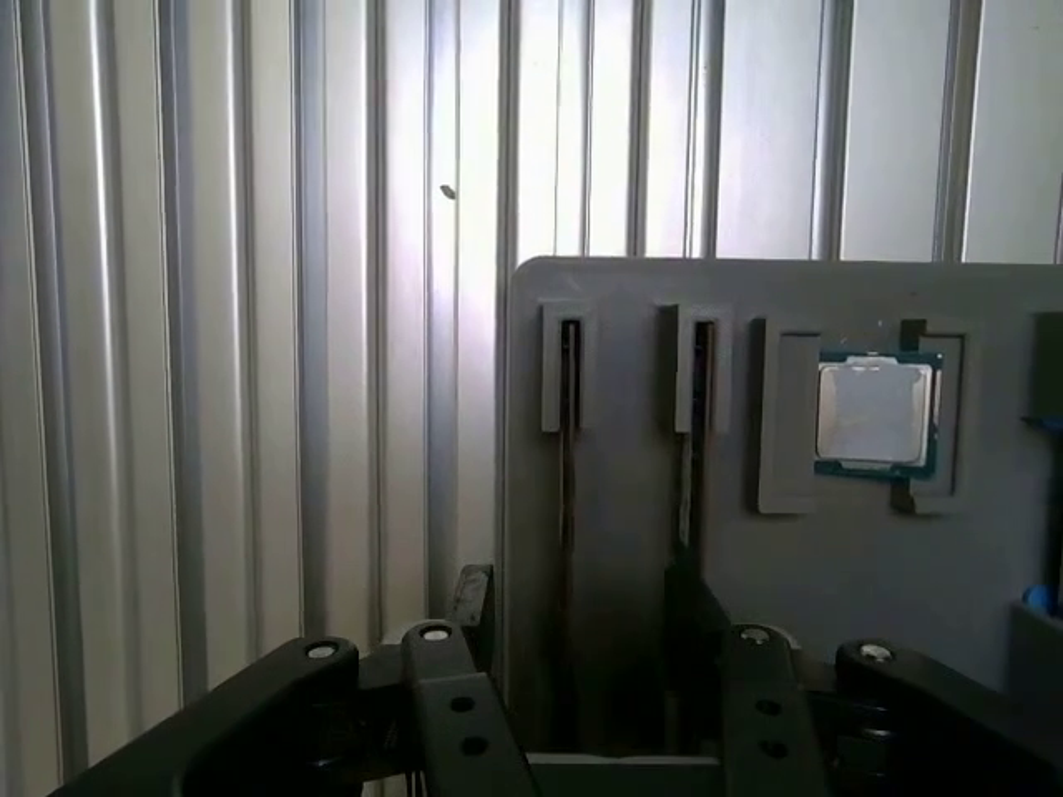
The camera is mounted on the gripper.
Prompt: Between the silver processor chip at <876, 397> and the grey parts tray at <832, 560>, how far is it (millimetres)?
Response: 53

